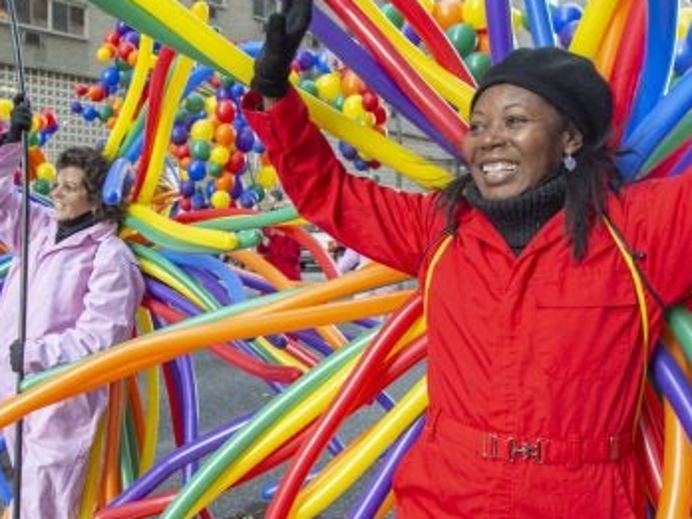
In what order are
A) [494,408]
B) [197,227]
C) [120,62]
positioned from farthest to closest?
1. [120,62]
2. [197,227]
3. [494,408]

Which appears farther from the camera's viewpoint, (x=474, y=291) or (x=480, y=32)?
(x=480, y=32)

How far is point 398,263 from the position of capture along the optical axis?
153cm

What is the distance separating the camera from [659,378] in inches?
52.2

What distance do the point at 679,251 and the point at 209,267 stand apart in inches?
71.1

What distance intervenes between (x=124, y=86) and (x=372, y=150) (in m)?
5.41

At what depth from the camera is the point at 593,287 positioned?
1240 mm

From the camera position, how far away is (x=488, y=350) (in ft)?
4.24

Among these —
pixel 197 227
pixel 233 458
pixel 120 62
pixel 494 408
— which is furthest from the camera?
pixel 120 62

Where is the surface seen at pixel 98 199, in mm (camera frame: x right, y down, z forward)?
(-857, -206, 2560)

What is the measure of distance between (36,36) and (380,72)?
18.3 m

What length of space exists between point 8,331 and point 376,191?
4.78ft

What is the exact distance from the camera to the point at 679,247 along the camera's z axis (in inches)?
48.2

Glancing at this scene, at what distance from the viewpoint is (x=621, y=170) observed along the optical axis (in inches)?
55.2

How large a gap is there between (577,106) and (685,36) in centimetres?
64

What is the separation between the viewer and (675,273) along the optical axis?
1246mm

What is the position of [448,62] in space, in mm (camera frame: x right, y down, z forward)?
(202, -401, 1609)

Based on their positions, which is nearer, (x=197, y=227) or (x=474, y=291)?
(x=474, y=291)

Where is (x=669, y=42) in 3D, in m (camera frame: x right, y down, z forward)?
(0.51, -0.35, 1.31)

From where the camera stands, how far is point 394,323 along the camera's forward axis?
1.48m

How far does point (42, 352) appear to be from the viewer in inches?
89.7

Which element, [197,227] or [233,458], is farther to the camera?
[197,227]

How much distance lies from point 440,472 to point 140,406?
1.69m
